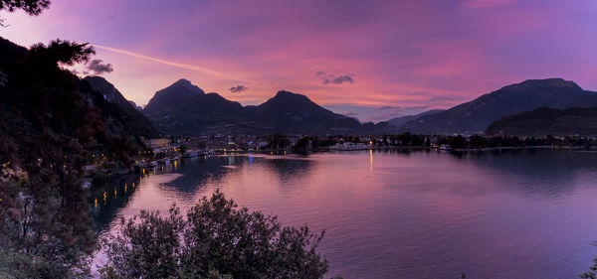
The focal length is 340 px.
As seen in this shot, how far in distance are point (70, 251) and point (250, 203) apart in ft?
121

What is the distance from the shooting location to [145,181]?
72.9 m

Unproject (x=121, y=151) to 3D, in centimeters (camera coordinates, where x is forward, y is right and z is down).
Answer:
(768, -396, 27)

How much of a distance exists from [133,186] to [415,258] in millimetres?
55345

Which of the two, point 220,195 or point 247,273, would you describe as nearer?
point 247,273

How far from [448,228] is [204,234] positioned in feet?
104

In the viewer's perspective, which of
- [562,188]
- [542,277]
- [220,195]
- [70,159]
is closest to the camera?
[70,159]

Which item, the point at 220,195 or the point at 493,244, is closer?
the point at 220,195

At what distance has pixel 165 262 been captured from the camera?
42.2 feet

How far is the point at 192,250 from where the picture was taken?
13.1 m

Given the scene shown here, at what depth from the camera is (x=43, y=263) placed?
13.6 meters

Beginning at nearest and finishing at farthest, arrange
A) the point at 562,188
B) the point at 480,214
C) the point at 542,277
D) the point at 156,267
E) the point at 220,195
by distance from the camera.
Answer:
the point at 156,267 → the point at 220,195 → the point at 542,277 → the point at 480,214 → the point at 562,188

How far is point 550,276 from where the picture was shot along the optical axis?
25.4 m

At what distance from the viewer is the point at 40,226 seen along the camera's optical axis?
729 inches

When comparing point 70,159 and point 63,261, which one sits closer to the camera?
point 70,159

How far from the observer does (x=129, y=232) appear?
13680 mm

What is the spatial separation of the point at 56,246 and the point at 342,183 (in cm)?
5863

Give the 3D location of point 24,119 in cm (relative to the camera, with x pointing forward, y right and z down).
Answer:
(771, -616, -45)

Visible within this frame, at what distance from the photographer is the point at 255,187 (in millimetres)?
66625

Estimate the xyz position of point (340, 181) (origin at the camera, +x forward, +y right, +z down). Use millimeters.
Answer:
(74000, 9122, 9014)

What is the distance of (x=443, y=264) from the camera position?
1102 inches

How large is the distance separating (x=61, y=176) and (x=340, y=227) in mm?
33235

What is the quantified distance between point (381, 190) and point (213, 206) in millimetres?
51461
